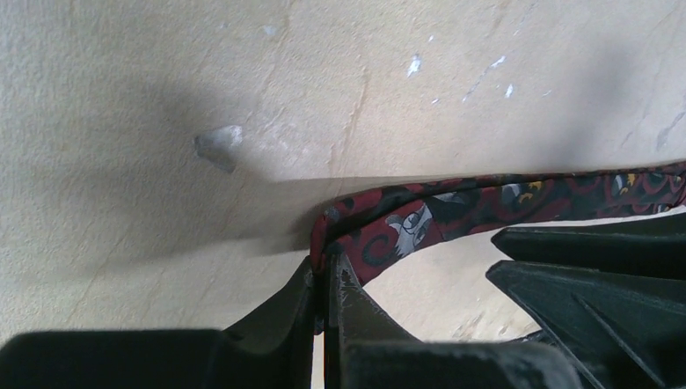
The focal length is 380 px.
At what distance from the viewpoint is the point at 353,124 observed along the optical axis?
6.07 inches

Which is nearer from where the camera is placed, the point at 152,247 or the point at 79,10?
the point at 79,10

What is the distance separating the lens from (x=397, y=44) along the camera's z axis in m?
0.147

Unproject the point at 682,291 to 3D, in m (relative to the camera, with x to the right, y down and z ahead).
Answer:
(0.130, 0.037, 0.141)

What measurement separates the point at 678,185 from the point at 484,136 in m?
0.339

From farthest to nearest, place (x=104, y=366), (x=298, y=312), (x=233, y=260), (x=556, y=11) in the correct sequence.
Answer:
(x=556, y=11) > (x=233, y=260) > (x=298, y=312) > (x=104, y=366)

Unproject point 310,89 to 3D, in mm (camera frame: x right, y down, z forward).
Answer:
(-12, -38, 136)

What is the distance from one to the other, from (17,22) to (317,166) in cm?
9.7

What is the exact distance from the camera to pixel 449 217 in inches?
8.22

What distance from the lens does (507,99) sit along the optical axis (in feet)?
0.653

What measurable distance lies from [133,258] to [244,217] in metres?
0.041

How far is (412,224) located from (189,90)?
119 millimetres

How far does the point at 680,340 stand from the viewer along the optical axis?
148 mm

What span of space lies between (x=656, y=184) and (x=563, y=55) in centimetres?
25.3

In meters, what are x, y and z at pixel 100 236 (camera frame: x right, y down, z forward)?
(-0.078, 0.014, 0.122)

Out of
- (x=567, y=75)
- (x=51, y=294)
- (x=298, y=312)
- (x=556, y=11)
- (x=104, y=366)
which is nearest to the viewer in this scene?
(x=104, y=366)

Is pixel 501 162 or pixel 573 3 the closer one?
pixel 573 3

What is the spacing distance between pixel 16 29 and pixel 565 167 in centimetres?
30.2

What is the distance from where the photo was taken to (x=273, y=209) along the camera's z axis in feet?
0.503

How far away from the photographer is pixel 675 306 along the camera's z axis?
138 mm

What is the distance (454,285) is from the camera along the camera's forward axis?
271mm

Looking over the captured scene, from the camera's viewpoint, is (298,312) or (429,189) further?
(429,189)

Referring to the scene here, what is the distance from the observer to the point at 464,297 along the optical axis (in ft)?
0.948
